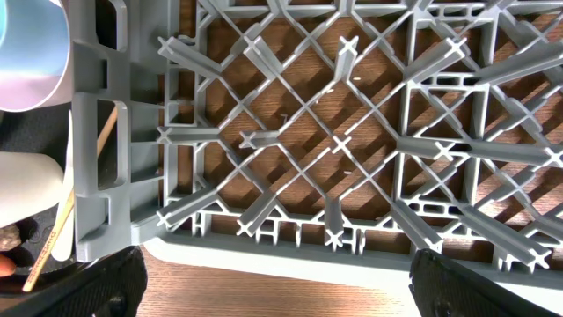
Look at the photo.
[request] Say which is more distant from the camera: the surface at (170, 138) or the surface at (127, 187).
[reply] the surface at (127, 187)
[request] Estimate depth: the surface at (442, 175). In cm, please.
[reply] 22.1 cm
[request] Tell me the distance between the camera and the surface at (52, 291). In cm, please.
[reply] 6.2 cm
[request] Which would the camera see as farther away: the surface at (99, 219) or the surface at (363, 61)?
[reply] the surface at (363, 61)
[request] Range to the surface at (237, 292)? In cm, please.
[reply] 27.9 cm
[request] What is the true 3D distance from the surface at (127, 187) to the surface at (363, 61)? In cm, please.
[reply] 21.3 cm
